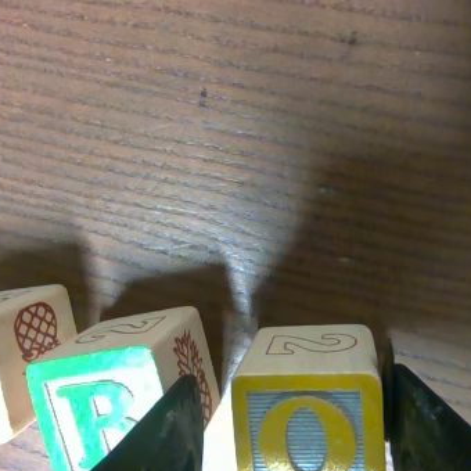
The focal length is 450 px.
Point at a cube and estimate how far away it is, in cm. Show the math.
Location: (308, 395)
Edges: (233, 416), (382, 410)
Apparent size = sqrt((382 - 233)^2 + (416 - 410)^2) = 149 px
True size: about 2.9 cm
Depth = focal length * true size / apparent size = 450 * 2.9 / 149 = 8.8 cm
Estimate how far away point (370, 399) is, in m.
0.084
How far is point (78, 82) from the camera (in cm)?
11.5
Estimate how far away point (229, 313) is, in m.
0.119
